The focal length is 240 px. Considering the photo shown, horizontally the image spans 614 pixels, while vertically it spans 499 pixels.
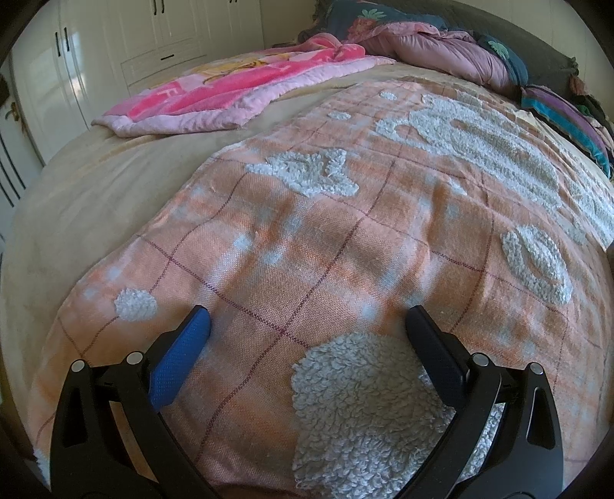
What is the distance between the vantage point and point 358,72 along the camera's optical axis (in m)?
0.431

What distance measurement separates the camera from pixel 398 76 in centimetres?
42.3

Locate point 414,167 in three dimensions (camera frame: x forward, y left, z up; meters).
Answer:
(0.153, -0.078, 0.056)

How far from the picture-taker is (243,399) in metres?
0.070

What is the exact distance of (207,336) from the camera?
0.281 ft

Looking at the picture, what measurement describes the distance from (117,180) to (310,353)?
0.243 metres

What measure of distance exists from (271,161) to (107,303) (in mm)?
142

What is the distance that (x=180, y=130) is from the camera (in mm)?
229

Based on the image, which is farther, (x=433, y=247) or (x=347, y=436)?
(x=433, y=247)

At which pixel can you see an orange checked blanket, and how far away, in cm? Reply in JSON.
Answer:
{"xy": [345, 238], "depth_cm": 11.3}

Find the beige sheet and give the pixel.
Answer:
[96, 192]

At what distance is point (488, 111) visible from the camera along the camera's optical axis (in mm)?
283

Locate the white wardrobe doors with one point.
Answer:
[77, 58]

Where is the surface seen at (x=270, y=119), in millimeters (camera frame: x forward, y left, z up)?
(227, 39, 134)

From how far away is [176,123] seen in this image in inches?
9.20

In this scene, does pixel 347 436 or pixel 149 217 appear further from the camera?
pixel 149 217

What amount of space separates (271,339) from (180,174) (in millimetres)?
153

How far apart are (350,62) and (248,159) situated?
51.7cm

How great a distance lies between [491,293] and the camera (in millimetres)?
89

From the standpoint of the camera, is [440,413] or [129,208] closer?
[440,413]

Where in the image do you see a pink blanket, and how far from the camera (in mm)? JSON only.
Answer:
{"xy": [231, 95], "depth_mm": 268}
